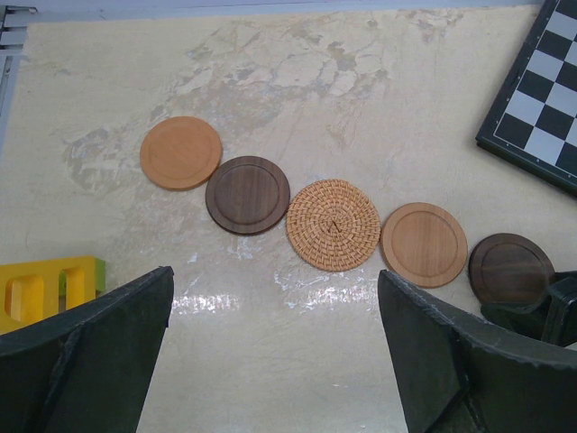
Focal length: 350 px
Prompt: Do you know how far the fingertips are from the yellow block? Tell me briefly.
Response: That's about 8.3 inches.

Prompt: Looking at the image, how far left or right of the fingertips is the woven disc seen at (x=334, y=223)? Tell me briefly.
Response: It's 2.0 inches right.

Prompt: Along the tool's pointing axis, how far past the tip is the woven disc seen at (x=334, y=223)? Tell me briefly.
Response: Approximately 6.3 inches.

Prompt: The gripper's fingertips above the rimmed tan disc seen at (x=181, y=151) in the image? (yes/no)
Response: No.

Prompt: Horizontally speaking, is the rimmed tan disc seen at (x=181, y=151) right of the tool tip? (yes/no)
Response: no

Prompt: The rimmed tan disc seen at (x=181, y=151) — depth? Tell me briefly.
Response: Its depth is about 15.2 inches.

